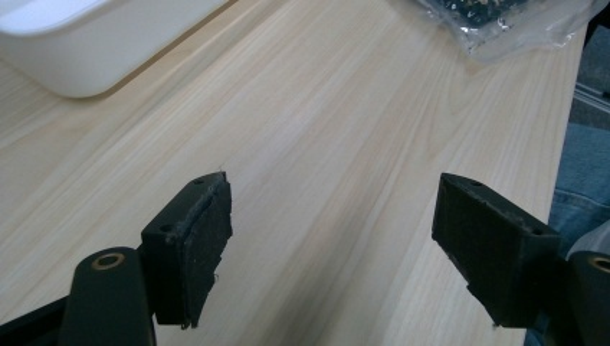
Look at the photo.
From the lens, the surface at <497, 94> is about two hundred fourteen millimetres away.
The surface at <51, 296> appears at a camera distance of one hundred thirty-two millimetres.
A straight line from the surface at <51, 296> to the surface at <177, 153> would be eighty-four millimetres long.
distance from the surface at <169, 13> to the surface at <553, 225> is roughly three hundred forty-eight millimetres
